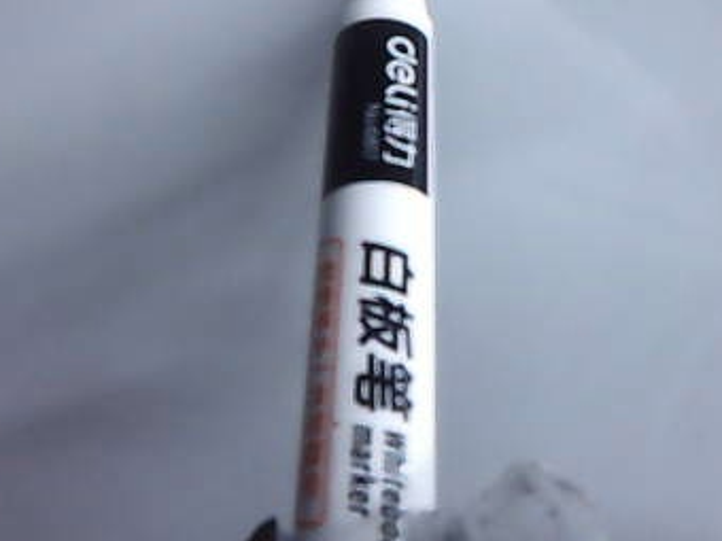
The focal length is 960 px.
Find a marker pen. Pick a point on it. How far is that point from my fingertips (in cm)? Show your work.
Where the fingertips would meet: pixel (363, 540), depth ≈ 9.6 cm
Marker pen: pixel (368, 442), depth ≈ 9.9 cm
Ahead = object depth - fingertip depth = 9.9 - 9.6 = 0.3 cm
Right of the fingertips ≈ 0.0 cm
Down from the fingertips ≈ -0.9 cm
Total distance = √(ahead² + right² + down²) = √(0.3² + 0.0² + (-0.9)²) = 0.9 cm
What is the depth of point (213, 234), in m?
0.197
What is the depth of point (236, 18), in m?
0.179
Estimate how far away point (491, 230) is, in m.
0.177
